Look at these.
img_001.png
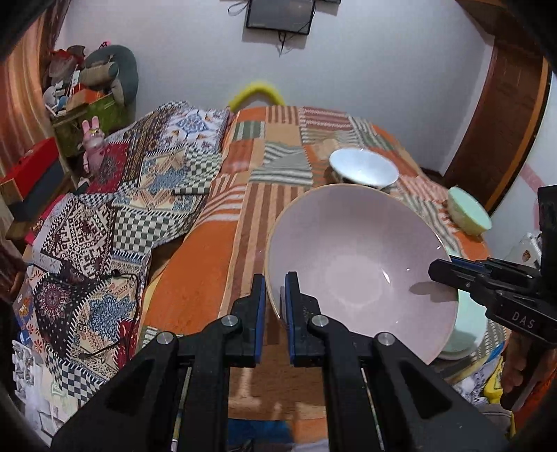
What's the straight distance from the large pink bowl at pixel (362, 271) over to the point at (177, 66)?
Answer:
Roughly 157.2 cm.
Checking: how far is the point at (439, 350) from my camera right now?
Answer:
Roughly 9.7 cm.
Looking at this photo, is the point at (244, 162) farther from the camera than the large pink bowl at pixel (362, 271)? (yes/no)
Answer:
Yes.
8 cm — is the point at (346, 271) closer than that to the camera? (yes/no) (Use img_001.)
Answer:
No.
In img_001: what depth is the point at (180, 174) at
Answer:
Roughly 52.7 cm.
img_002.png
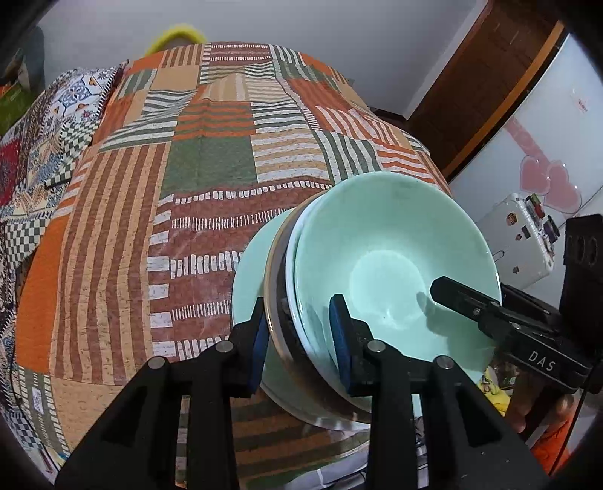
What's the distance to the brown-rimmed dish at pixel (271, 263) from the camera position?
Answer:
Roughly 11.0 cm.
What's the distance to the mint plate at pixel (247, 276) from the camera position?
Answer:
Roughly 15.6 cm.
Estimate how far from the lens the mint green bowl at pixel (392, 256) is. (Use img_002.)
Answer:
Roughly 16.6 cm.
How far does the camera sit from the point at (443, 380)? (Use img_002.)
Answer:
Roughly 5.4 cm.
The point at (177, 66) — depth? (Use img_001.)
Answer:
Roughly 101.6 cm.
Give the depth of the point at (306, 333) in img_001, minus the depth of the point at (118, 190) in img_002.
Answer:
-12.4 cm.
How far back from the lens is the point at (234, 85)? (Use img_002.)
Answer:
Roughly 37.9 cm.
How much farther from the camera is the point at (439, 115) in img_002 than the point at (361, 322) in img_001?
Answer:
147.9 cm.
